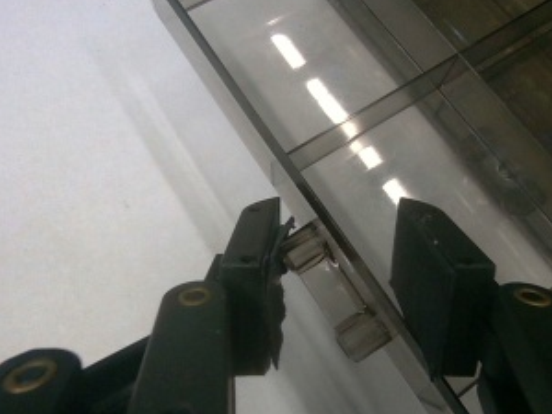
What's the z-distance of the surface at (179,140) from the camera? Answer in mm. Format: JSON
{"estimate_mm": 165}
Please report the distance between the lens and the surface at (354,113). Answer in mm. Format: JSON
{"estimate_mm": 170}
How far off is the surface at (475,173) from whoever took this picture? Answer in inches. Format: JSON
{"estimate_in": 6.3}
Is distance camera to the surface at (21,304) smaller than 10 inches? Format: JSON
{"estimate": true}
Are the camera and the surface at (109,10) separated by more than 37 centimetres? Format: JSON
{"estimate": false}
